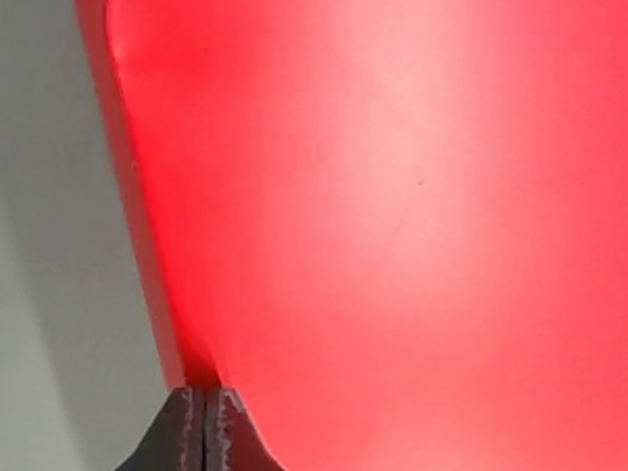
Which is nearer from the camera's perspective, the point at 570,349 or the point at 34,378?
the point at 570,349

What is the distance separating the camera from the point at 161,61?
0.126 meters

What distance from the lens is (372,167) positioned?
139 mm

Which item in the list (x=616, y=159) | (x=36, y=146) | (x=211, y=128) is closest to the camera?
(x=211, y=128)

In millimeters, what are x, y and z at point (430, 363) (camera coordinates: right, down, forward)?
(21, 24, 151)

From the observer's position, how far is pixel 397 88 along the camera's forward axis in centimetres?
13.7

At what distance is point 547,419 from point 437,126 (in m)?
0.064

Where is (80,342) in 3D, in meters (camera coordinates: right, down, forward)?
(-0.060, 0.027, 0.202)

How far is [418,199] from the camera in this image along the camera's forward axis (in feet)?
0.468

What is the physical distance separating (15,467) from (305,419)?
4.04 inches

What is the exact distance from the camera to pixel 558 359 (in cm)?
16.1

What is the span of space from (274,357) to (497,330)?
0.139 ft

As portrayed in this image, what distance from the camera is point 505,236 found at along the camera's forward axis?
5.94 inches

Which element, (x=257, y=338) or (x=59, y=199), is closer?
(x=257, y=338)

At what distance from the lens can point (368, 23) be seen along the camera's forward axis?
0.433ft

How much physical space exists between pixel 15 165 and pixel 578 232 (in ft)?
0.395

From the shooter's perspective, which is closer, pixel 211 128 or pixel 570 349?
pixel 211 128

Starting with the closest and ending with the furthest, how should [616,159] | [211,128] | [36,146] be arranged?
[211,128] → [616,159] → [36,146]

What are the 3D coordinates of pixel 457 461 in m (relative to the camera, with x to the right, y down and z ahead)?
(0.027, 0.044, 0.158)

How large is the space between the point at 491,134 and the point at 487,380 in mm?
46

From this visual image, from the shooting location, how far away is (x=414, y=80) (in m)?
0.137

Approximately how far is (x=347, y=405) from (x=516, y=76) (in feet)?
0.207

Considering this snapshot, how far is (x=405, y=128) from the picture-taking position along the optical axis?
13.9 cm
